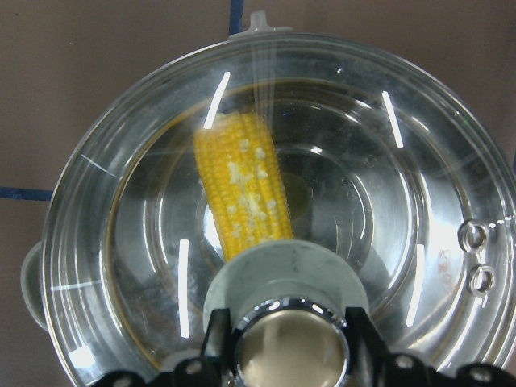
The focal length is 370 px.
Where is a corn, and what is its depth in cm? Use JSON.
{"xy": [243, 185], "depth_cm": 22.9}
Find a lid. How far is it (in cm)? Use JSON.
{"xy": [403, 202], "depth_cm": 25.5}
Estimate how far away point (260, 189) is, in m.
0.23
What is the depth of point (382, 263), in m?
0.27
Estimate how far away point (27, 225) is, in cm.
33.7
